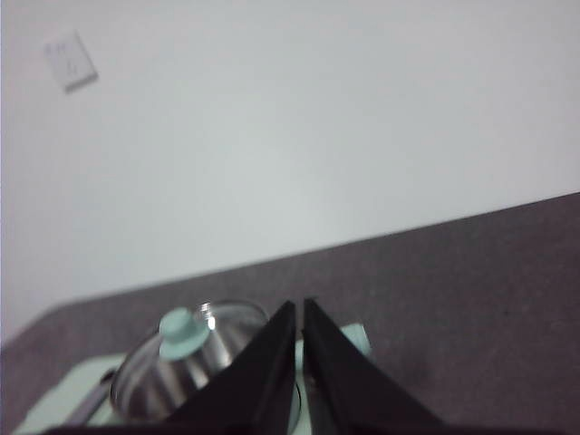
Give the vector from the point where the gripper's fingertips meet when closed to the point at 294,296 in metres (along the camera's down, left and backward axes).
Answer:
(0.111, 0.007, -0.587)

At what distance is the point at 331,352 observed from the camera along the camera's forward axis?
0.290ft

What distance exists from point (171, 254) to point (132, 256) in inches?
3.93

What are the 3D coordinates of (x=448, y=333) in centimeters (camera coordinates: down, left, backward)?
(14.4, -18.6, -50.7)

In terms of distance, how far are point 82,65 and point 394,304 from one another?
0.701m

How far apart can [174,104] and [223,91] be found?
0.342 feet

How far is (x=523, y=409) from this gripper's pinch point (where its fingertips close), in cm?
36.8

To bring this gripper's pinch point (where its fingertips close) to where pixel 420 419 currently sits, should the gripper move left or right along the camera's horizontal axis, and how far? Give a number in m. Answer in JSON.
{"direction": "right", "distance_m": 0.019}

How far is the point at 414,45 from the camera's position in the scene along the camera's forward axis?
0.662m

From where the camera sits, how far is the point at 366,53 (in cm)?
68.1

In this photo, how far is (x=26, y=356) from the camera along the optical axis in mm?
852

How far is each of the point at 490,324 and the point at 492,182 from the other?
0.321 meters

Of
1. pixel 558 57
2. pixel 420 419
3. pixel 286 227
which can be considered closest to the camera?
pixel 420 419

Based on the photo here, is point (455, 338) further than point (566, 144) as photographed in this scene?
No

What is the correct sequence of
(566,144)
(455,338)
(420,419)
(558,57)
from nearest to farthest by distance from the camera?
(420,419) → (455,338) → (558,57) → (566,144)

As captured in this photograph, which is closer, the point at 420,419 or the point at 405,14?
the point at 420,419

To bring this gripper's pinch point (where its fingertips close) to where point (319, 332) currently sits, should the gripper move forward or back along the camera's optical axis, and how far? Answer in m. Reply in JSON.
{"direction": "back", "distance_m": 0.024}

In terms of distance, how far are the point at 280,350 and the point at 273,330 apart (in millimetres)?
11

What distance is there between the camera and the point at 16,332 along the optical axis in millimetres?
1131

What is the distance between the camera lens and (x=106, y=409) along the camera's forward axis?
42.1 centimetres

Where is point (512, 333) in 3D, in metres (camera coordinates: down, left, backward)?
(0.134, -0.247, -0.472)

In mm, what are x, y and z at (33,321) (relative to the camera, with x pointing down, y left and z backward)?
(262, 655, -1020)

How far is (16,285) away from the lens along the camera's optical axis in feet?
3.547

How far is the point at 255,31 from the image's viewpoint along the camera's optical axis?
70.2 cm

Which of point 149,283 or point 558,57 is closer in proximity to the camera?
point 558,57

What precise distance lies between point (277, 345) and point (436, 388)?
0.409 m

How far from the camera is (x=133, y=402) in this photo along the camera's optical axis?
15.22 inches
